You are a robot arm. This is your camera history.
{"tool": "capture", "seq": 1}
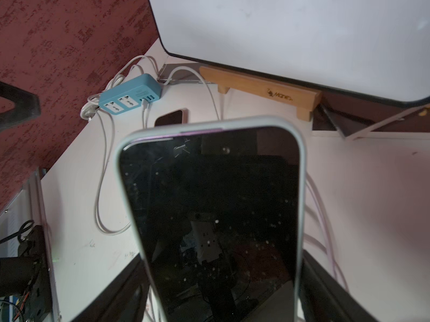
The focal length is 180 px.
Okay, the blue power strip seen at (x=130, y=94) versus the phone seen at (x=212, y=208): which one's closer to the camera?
phone
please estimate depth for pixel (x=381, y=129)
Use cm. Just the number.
20.1
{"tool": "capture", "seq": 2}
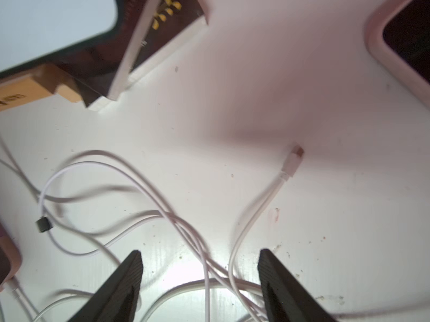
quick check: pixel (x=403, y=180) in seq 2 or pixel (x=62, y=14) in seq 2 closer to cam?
pixel (x=62, y=14) in seq 2
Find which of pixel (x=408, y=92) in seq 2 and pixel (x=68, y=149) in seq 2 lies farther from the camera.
pixel (x=68, y=149) in seq 2
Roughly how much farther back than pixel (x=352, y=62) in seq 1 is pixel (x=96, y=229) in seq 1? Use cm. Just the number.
19.2
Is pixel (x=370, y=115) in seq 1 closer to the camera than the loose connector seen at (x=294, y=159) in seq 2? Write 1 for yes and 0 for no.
0
